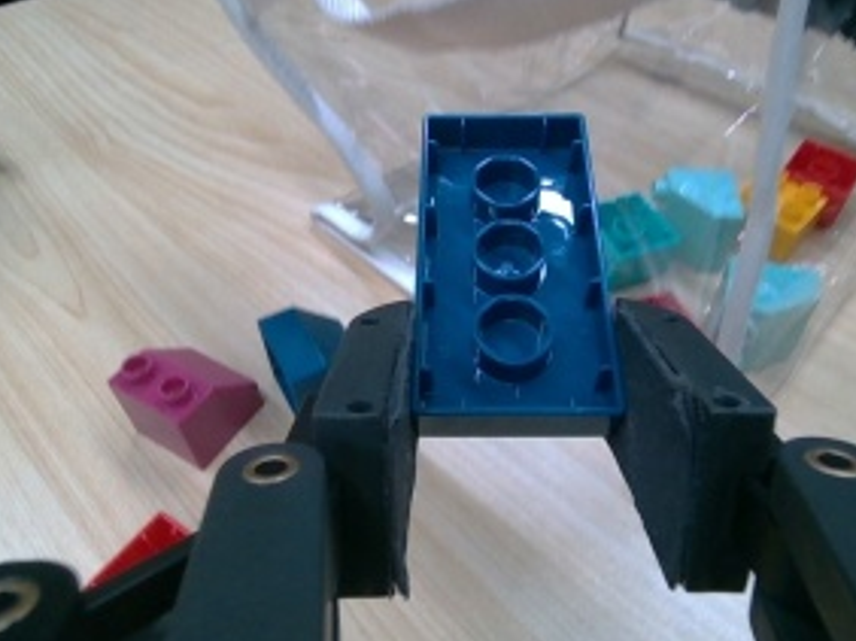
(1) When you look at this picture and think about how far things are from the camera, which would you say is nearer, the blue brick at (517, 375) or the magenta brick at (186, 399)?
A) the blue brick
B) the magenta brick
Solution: A)
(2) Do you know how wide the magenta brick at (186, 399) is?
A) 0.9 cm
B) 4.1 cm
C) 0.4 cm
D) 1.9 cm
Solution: B)
